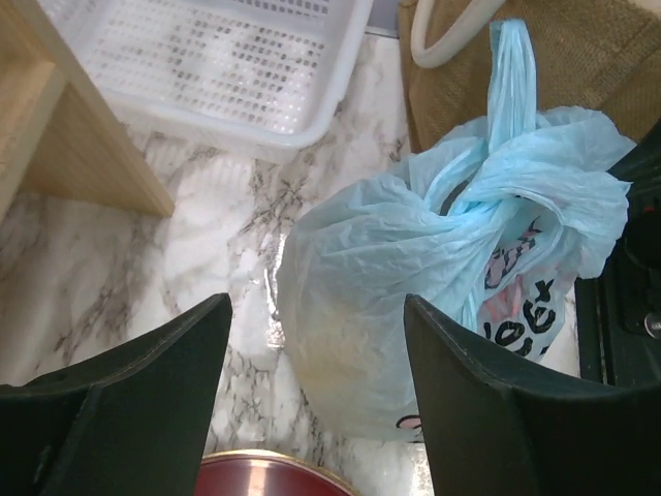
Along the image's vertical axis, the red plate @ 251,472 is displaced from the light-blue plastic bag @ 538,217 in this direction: down.
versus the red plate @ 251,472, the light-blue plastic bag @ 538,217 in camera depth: closer
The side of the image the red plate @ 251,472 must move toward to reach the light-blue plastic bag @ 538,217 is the right.
